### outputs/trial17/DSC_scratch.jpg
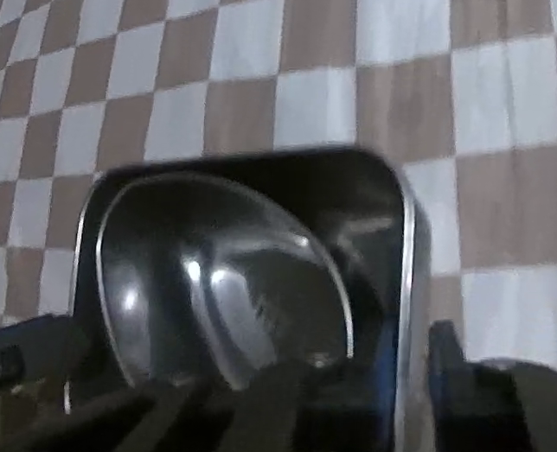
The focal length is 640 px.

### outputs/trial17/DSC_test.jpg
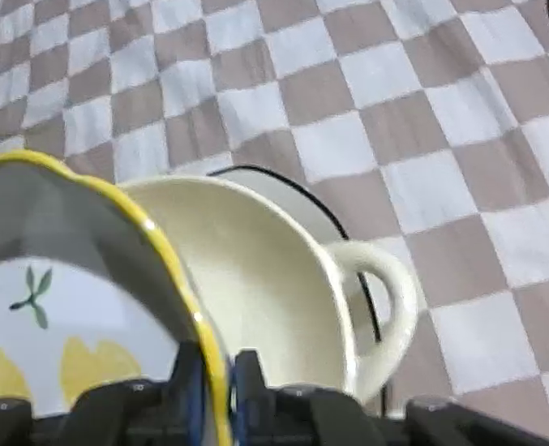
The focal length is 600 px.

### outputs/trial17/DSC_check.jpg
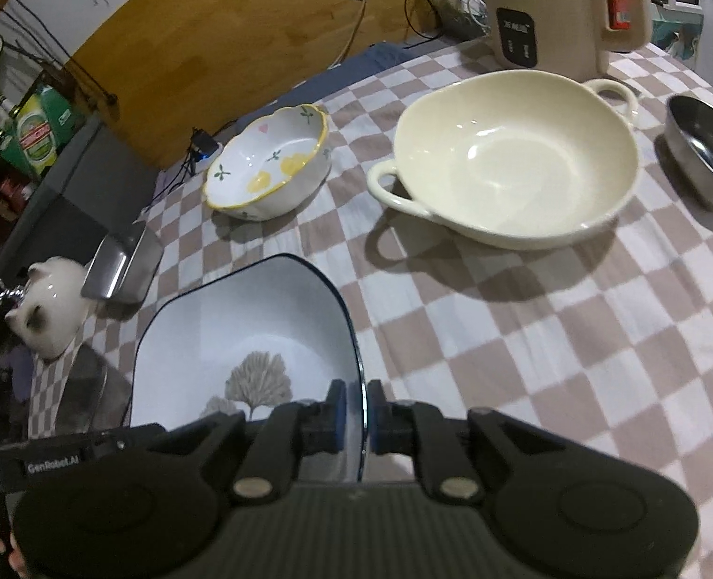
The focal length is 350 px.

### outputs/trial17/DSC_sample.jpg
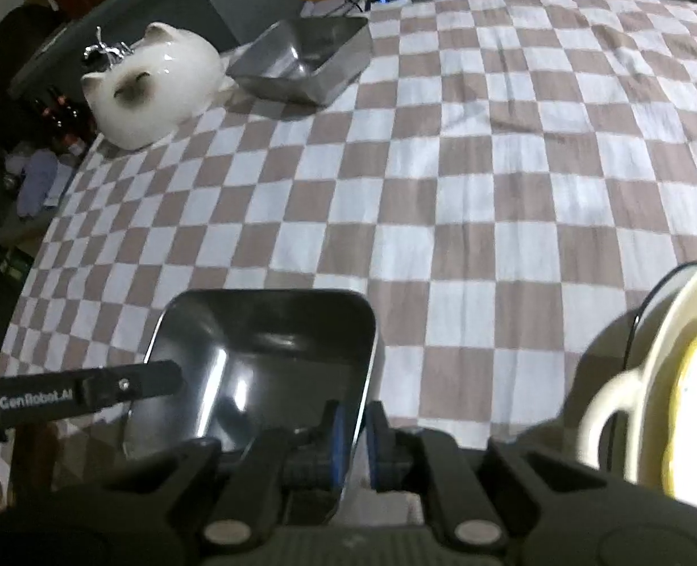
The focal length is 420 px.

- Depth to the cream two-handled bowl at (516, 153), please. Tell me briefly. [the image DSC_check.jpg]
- Somewhere near 0.258 m.
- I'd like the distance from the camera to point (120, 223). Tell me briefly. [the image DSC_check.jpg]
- Around 0.755 m.
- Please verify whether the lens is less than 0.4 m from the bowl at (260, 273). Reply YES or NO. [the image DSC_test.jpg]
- YES
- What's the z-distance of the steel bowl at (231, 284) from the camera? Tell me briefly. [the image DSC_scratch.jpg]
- 0.224 m, roughly.
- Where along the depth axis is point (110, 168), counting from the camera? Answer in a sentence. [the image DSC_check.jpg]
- It's 0.762 m away.
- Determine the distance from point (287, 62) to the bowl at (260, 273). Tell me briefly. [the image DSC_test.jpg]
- Looks like 0.166 m.
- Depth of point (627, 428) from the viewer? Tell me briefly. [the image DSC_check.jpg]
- Somewhere near 0.145 m.
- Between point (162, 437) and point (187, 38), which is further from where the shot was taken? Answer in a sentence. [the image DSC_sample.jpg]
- Point (187, 38) is farther.
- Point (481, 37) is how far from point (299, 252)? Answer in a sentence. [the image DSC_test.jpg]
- That's roughly 0.184 m.
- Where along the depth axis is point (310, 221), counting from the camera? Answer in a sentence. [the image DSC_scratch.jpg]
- The camera is 0.205 m from point (310, 221).
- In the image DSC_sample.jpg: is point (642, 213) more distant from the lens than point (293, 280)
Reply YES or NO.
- NO
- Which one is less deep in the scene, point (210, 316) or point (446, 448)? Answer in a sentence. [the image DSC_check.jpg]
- It's point (446, 448).
